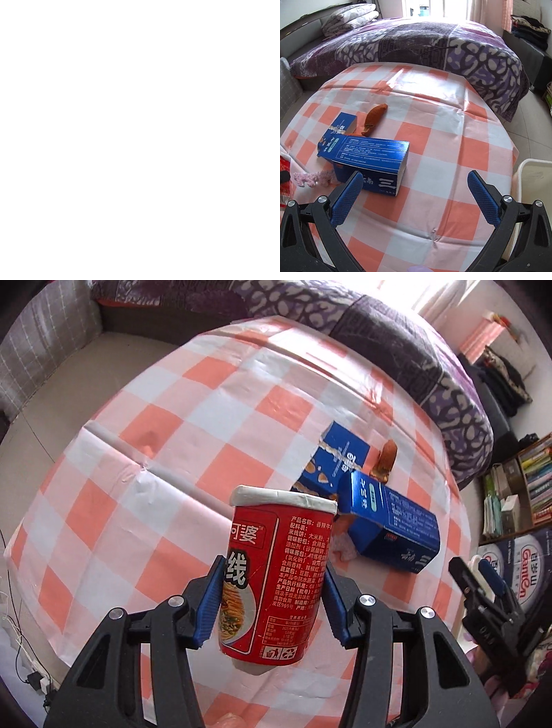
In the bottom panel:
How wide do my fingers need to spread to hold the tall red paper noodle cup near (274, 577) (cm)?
4.7cm
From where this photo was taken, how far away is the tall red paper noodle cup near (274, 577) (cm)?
8.9cm
